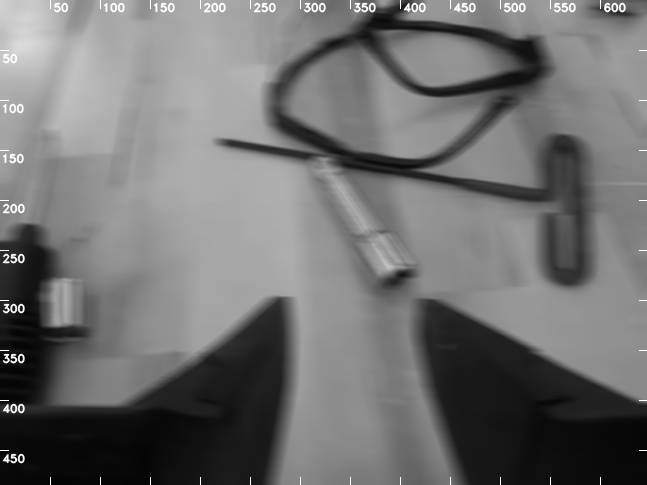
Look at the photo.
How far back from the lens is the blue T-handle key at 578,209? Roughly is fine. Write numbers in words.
One hundred eighty-eight millimetres

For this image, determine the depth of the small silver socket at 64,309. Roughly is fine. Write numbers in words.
One hundred sixty-two millimetres

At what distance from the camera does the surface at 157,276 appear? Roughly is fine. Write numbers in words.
One hundred eighty-two millimetres

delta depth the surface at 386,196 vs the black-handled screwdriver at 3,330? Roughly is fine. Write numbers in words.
Fifty-one millimetres

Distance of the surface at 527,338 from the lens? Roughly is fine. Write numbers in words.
One hundred sixty-four millimetres

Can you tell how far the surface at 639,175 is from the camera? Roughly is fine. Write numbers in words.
Two hundred millimetres

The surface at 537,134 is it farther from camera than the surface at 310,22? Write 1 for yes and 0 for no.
0

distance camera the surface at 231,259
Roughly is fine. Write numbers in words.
One hundred eighty-five millimetres

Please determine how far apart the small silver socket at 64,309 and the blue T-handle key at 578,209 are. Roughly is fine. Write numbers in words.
Two hundred thirteen millimetres

